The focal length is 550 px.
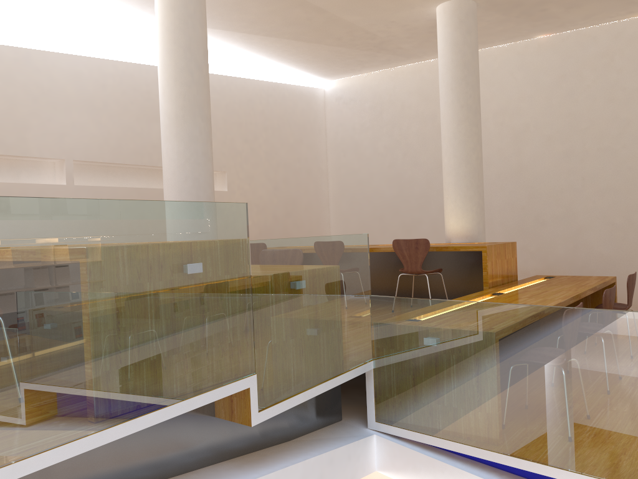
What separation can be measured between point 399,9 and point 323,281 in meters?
4.25

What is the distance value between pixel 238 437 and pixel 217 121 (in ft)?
17.3

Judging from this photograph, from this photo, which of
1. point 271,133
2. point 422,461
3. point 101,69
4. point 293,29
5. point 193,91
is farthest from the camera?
point 271,133

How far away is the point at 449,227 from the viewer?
596cm

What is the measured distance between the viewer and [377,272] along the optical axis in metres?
6.46

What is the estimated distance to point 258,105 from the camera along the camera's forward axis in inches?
310

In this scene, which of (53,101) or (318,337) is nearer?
(318,337)

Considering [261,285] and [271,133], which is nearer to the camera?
[261,285]

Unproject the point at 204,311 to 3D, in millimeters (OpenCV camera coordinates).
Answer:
(-461, 290, 2229)

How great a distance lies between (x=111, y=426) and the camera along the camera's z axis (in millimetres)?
1861

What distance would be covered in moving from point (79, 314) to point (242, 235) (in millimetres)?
828

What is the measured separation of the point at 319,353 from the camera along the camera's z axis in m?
2.90

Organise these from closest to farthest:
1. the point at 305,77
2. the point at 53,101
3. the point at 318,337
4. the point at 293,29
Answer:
the point at 318,337
the point at 53,101
the point at 293,29
the point at 305,77

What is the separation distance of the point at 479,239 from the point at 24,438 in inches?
197

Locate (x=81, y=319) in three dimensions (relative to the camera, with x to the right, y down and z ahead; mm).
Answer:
(-765, 258, 1777)

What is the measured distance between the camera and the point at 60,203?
5.67ft

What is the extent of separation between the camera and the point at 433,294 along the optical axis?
19.8 ft

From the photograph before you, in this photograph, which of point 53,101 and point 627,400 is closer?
point 627,400

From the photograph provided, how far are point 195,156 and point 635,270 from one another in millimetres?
5140

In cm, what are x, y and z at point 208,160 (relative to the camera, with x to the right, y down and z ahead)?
(-94, -67, 468)

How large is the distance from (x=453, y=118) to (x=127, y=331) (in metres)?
4.74

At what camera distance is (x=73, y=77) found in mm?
5743

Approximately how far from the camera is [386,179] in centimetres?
843
